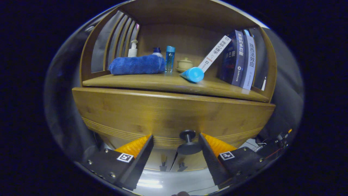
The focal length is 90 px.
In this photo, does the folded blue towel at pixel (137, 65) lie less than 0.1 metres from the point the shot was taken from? no
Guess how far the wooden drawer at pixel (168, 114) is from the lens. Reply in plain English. Looks like 0.128 metres.
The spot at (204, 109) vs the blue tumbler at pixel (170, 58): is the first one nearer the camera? yes
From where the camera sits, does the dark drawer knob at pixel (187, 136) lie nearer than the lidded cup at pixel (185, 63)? yes
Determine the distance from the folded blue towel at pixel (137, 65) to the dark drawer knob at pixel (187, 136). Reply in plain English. I'd say 0.234 metres.
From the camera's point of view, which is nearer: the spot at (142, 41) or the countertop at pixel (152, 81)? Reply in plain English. Closer: the countertop at pixel (152, 81)
